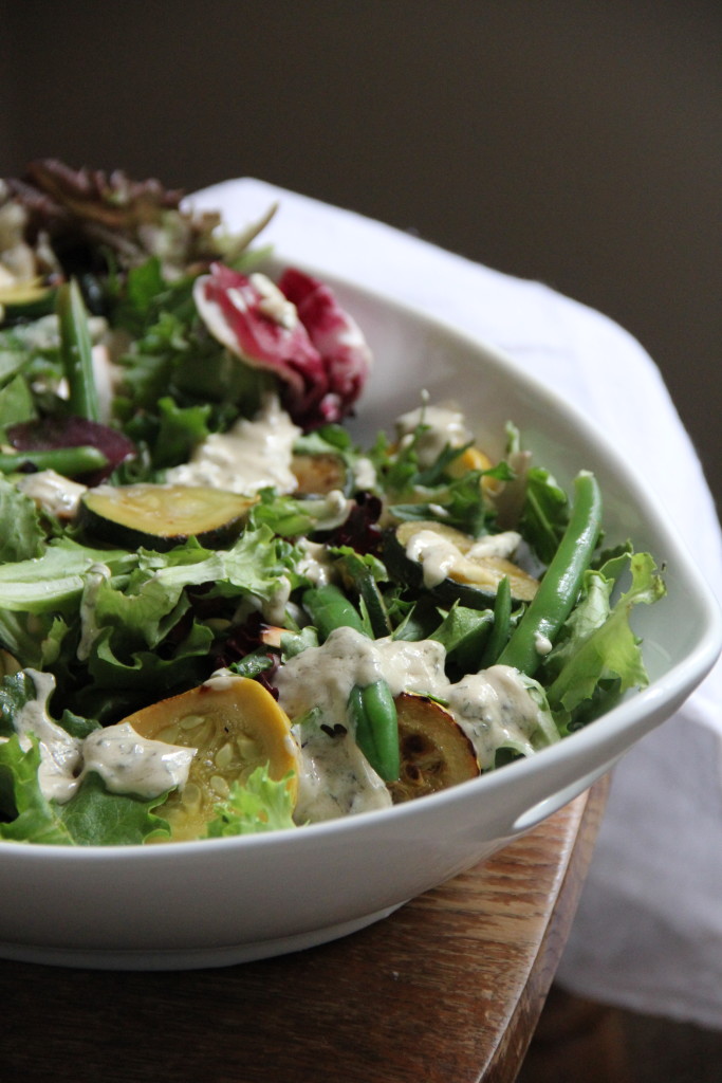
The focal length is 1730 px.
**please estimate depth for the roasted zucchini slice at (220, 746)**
Approximately 43.2 cm.

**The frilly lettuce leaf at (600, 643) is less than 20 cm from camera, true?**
No.

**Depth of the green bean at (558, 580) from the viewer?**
Approximately 47.4 cm.

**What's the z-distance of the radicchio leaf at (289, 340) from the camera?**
Approximately 59.9 cm.

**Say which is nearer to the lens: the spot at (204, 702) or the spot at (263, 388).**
The spot at (204, 702).

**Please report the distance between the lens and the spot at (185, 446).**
Approximately 57.5 cm.

